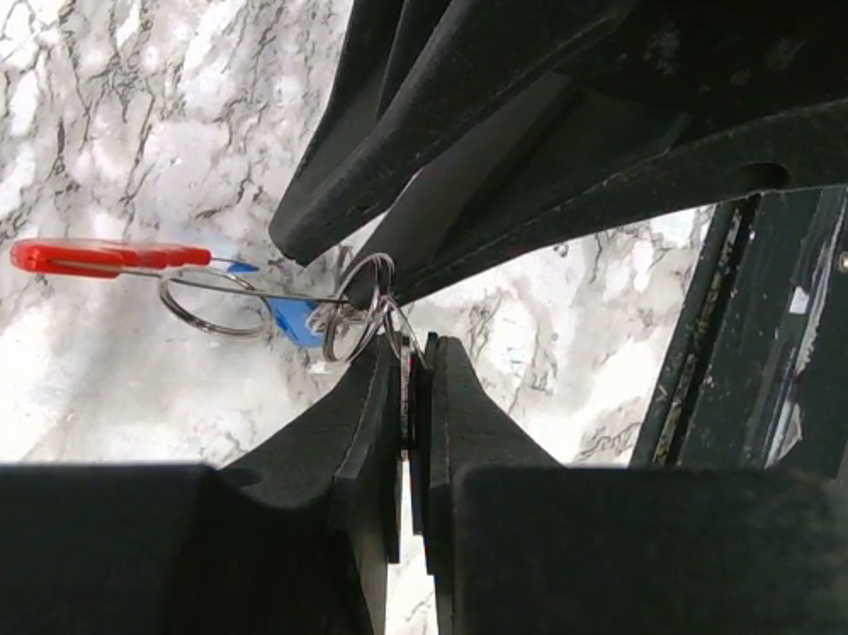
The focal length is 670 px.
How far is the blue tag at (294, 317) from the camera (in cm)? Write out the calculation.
True size: about 1.8 cm
Edge pixels: (294, 299), (294, 342)
Size in pixels = 342 - 299 = 43 px
Depth = focal length * true size / size in pixels = 670 * 1.8 / 43 = 28.0 cm
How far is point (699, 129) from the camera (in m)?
0.089
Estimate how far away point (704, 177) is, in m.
0.096
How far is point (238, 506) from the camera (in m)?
0.040
